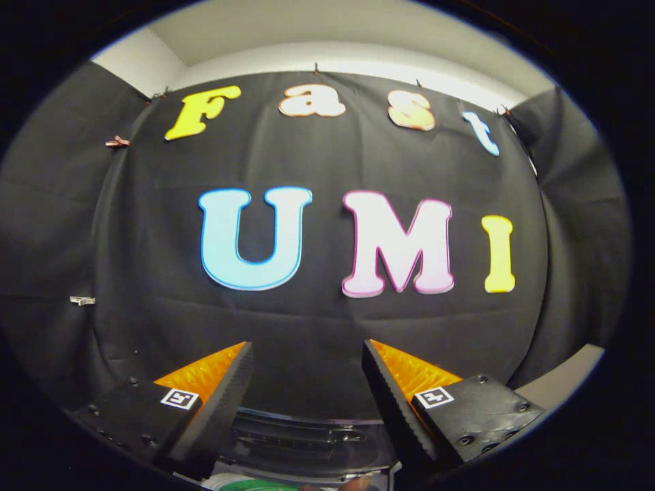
further back: pixel column 309, row 363 or pixel column 310, row 106	pixel column 310, row 106
further back: pixel column 397, row 146 or pixel column 226, row 286	pixel column 397, row 146
further back: pixel column 374, row 140 or pixel column 327, row 291	pixel column 374, row 140
spatial distance pixel column 309, row 363 to pixel column 199, row 129 (cm)	96
3D distance between pixel column 327, row 291 and pixel column 374, row 140 (cm)	56
lens-to-pixel column 199, row 129 distance (cm)	62
distance pixel column 226, row 286 to pixel column 310, row 106 (cm)	75
